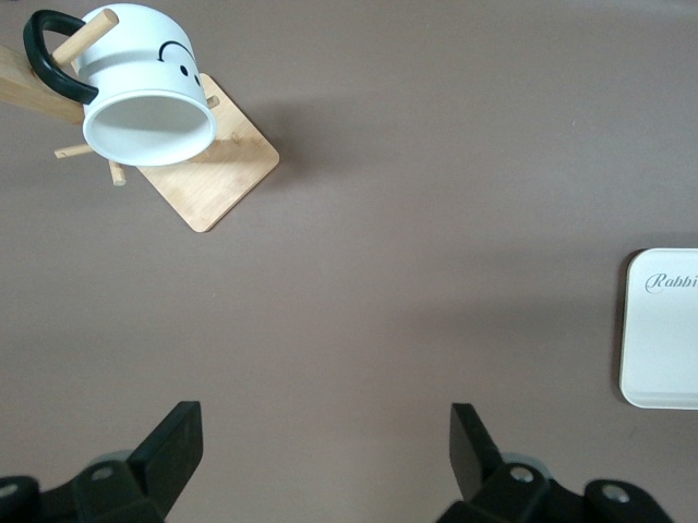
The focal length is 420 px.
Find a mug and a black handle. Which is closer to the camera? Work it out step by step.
Mug: at (148, 117), depth ≈ 34.6 cm
Black handle: at (45, 21), depth ≈ 28.7 cm
Depths: 28.7 < 34.6
Closer to the camera: black handle
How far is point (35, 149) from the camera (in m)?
0.60
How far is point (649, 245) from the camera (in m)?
0.56
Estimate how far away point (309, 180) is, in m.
0.58
